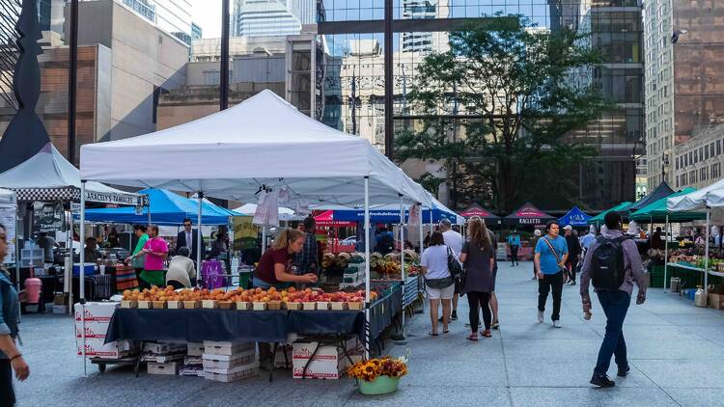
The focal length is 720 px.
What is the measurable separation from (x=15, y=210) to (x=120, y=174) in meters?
5.96

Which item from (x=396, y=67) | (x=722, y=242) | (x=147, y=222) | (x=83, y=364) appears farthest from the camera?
(x=396, y=67)

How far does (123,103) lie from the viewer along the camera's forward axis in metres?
74.1

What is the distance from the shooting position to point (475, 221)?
1134cm

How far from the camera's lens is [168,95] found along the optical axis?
75938 millimetres

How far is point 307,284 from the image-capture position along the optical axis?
10.5 m

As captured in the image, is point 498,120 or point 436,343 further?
point 498,120

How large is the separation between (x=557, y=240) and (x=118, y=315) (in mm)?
7720

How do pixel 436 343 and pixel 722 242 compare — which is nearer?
pixel 436 343

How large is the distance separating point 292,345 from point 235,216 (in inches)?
382

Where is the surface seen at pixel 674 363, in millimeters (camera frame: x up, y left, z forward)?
(-2023, -3955, 9141)

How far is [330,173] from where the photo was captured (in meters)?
8.08

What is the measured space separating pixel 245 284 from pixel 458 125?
121 feet

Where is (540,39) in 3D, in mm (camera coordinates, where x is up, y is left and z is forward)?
(9727, -10526, 42656)

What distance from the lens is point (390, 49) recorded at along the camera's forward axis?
725 inches

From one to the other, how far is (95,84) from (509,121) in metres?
42.7

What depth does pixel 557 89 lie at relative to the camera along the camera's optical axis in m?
42.5

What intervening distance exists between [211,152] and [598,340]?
6.49 meters

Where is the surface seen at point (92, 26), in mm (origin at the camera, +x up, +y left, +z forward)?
(17717, 26986, 72188)

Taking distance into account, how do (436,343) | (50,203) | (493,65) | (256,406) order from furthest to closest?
(493,65)
(50,203)
(436,343)
(256,406)

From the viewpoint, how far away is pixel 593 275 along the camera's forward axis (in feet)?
25.2

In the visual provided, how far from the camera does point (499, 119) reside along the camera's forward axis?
1916 inches
